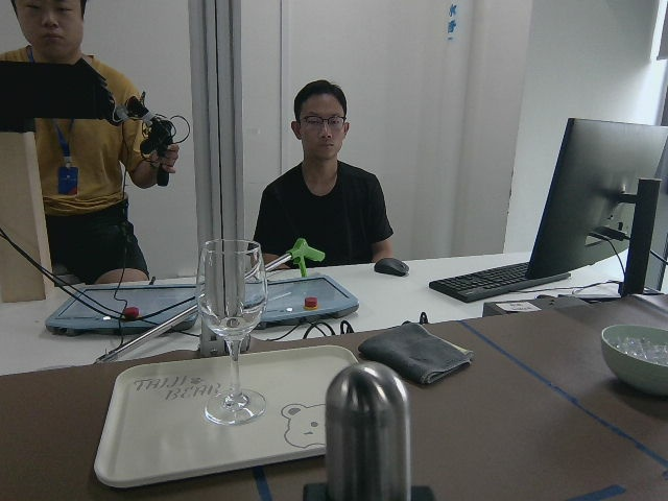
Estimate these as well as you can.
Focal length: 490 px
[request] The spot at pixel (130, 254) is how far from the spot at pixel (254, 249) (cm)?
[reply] approx 108.1 centimetres
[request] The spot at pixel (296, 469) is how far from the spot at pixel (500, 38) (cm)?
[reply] approx 234.0 centimetres
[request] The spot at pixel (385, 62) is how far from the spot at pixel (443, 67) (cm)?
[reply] approx 31.6 centimetres
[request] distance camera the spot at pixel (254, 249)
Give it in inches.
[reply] 20.7 inches, roughly.
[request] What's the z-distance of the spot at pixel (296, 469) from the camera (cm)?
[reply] About 47.2 centimetres.
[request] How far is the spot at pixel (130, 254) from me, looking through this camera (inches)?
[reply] Around 57.8 inches.
